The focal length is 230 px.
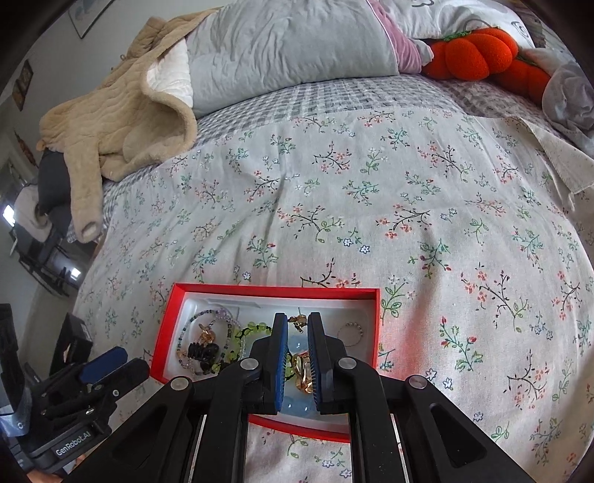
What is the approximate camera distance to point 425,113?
10.35 inches

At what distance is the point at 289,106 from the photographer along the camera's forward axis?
0.384m

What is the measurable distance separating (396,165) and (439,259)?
0.157 m

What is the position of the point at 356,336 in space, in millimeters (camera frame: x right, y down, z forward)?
(36, 47, 135)

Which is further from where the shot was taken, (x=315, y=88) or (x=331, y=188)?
(x=315, y=88)

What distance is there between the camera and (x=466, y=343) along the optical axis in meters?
0.140

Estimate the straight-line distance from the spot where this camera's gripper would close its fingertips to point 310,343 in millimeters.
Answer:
34

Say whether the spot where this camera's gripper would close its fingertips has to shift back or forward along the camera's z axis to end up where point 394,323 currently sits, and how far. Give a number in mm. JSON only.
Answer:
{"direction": "forward", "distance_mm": 43}

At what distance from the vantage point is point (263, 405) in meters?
0.064

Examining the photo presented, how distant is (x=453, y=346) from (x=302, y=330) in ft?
0.399

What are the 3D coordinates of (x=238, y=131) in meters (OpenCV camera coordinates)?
(-0.112, -0.243, 0.369)

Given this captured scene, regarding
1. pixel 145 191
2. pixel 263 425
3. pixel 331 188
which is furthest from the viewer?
pixel 145 191

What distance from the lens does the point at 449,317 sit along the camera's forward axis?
0.153m

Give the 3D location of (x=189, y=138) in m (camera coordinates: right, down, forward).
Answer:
(-0.227, -0.257, 0.390)

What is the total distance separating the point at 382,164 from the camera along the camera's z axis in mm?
278

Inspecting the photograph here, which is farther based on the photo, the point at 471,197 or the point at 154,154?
the point at 154,154

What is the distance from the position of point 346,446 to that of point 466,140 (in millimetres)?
396

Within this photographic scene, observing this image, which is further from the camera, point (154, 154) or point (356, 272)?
point (154, 154)

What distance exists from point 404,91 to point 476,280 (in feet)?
1.323

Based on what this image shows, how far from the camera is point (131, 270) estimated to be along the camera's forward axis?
0.319 metres

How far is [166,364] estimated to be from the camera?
6.63 inches

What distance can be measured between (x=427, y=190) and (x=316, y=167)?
6.25 inches

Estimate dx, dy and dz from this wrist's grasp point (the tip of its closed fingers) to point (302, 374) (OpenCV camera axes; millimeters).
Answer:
(2, 35, 4)

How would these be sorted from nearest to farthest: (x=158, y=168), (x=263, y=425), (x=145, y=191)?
(x=263, y=425) < (x=158, y=168) < (x=145, y=191)

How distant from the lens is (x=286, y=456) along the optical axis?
13.5 cm

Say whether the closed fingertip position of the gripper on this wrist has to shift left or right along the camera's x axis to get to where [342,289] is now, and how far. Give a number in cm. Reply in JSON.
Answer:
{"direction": "right", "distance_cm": 2.6}

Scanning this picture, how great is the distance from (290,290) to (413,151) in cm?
26.2
